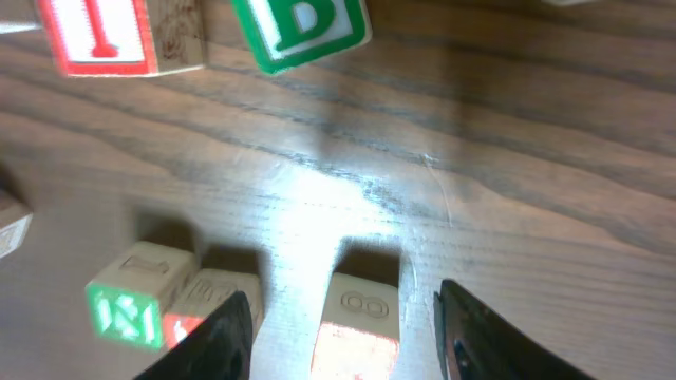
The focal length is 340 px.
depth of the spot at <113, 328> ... 0.14 metres
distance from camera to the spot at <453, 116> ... 0.12 metres
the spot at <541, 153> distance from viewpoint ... 0.12 metres
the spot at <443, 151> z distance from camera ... 0.12 metres
